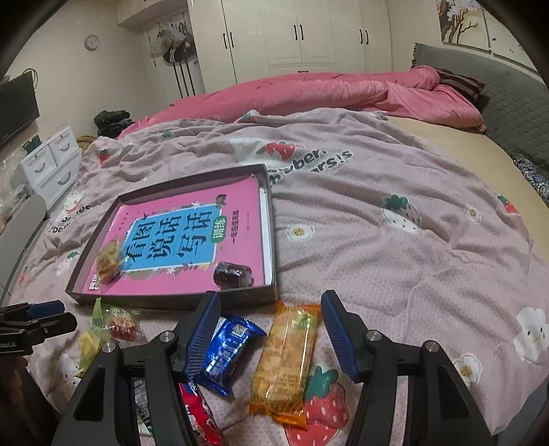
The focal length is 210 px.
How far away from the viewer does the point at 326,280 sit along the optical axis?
190mm

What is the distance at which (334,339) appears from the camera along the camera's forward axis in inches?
3.51

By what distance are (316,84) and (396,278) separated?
0.76 meters

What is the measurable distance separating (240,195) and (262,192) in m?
0.04

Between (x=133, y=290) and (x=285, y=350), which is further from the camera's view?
(x=133, y=290)

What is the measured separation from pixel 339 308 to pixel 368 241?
0.15 m

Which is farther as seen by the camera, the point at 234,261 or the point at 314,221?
the point at 314,221

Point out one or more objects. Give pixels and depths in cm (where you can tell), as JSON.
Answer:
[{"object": "pink duvet", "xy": [326, 92], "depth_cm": 61.0}, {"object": "grey headboard", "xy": [497, 79]}, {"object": "orange cracker packet", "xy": [284, 357], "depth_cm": 13.3}, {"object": "mauve strawberry-print blanket", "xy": [411, 213], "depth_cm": 23.5}, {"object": "blue packet", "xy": [226, 349], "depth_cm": 14.8}]

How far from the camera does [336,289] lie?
0.590 ft

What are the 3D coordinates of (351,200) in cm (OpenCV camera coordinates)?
(10.8, -5.3, 27.0)

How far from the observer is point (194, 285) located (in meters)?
0.21

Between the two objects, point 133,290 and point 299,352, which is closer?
point 299,352

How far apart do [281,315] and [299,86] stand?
776mm

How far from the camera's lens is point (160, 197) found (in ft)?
1.14

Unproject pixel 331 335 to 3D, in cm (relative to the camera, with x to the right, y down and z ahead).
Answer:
(3.0, 4.7, 9.3)

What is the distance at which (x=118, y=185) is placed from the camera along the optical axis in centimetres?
41.0

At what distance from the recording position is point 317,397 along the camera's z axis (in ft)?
0.37

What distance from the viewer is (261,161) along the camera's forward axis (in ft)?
1.26
